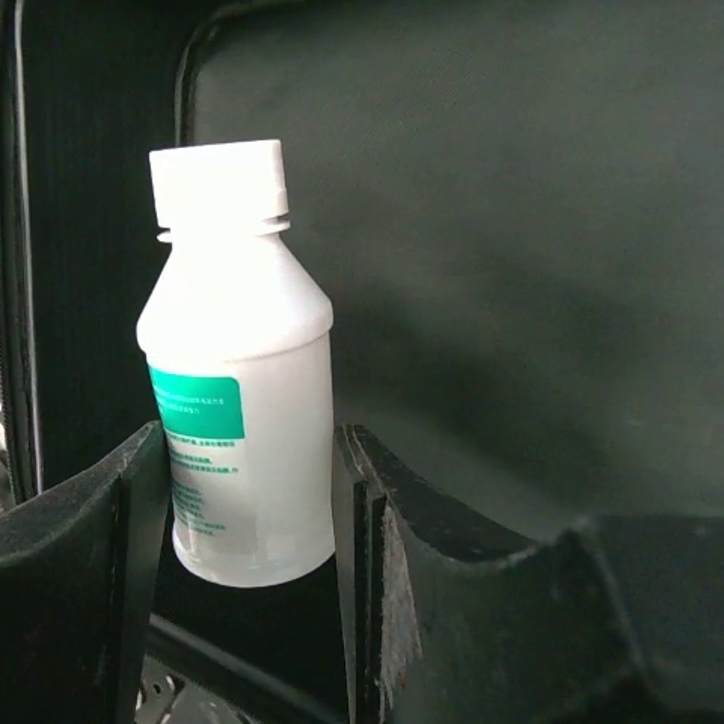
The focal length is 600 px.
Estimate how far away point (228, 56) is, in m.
0.23
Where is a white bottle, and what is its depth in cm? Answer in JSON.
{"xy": [236, 320], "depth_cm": 11.8}
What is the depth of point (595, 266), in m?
0.17
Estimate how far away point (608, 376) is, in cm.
17.2
